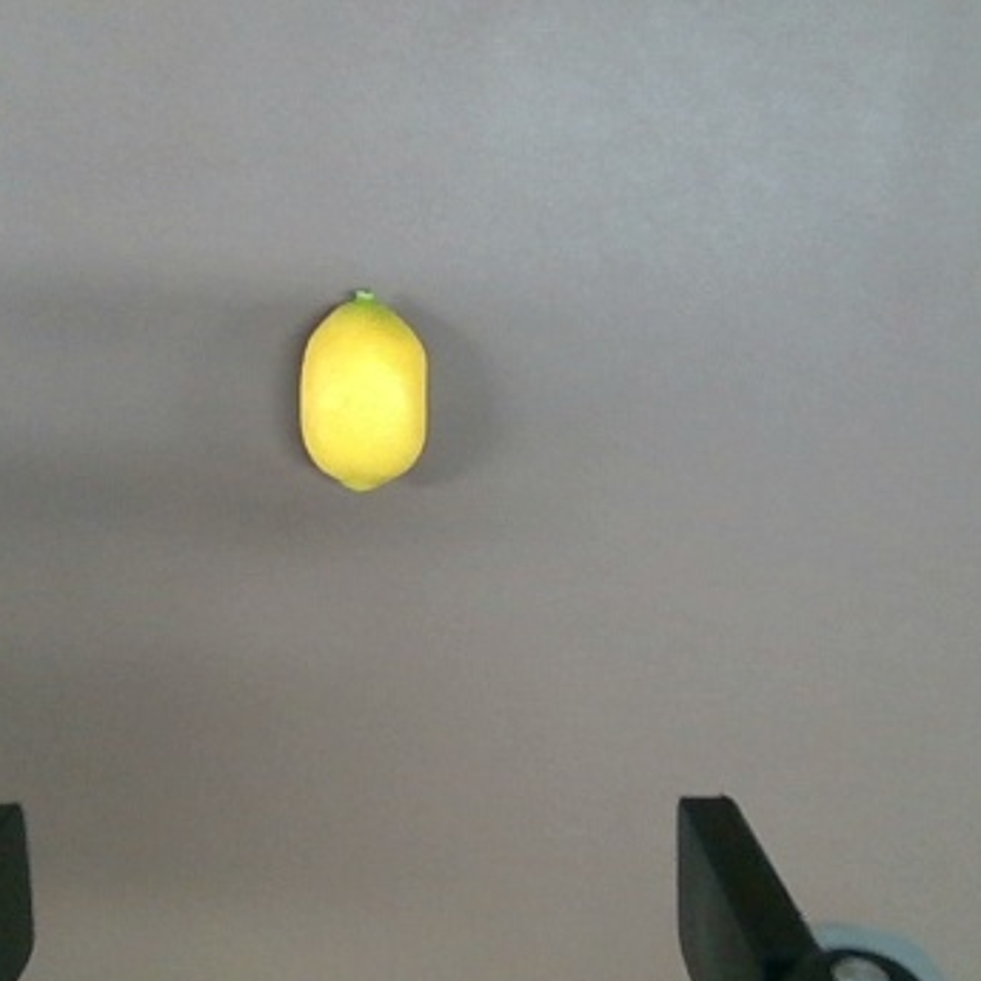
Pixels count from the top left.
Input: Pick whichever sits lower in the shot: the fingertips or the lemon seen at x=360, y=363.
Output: In the shot, the fingertips appear lower than the lemon seen at x=360, y=363.
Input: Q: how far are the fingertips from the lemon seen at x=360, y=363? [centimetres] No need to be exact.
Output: About 34 centimetres straight-line.
